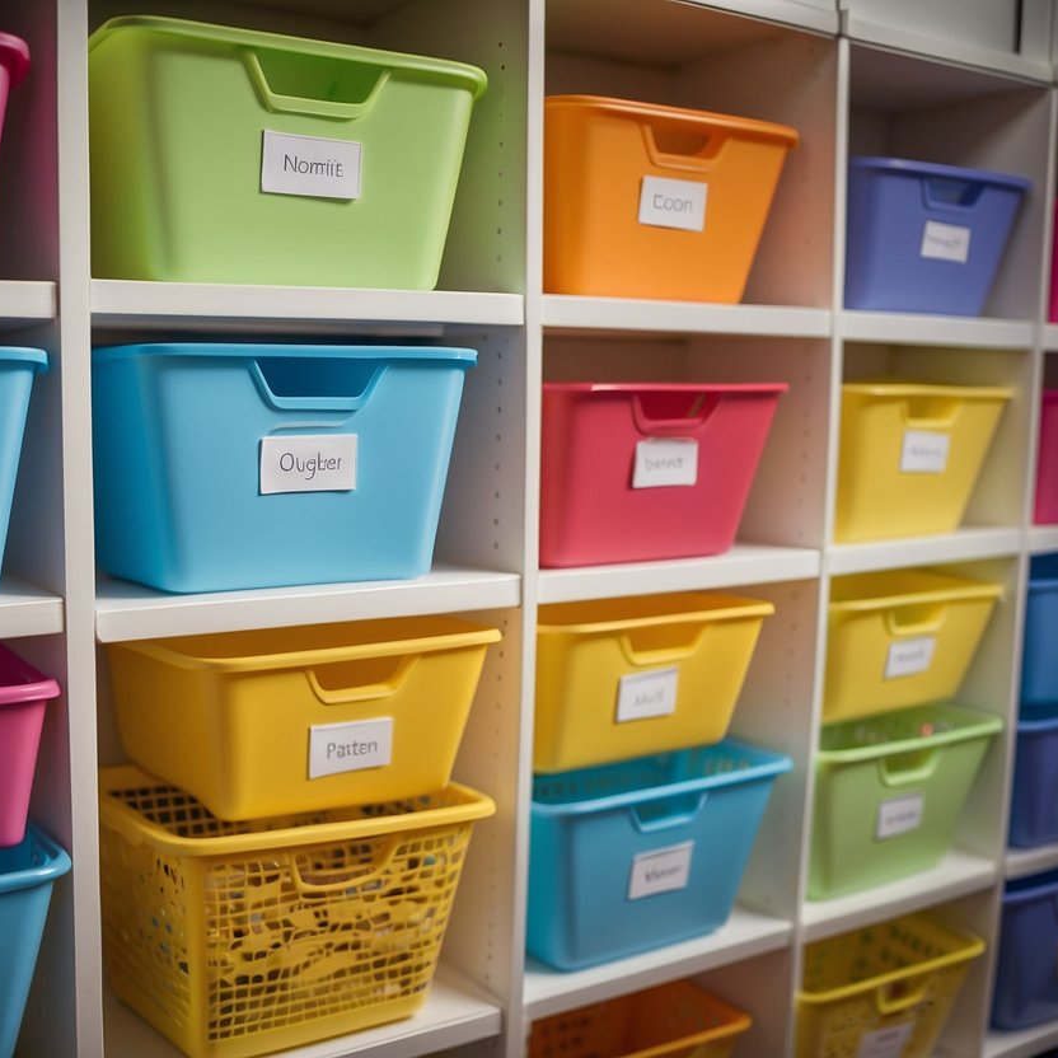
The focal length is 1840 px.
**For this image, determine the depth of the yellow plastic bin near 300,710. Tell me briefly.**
Somewhere near 140 centimeters.

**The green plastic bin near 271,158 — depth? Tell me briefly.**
Roughly 135 centimeters from the viewpoint.

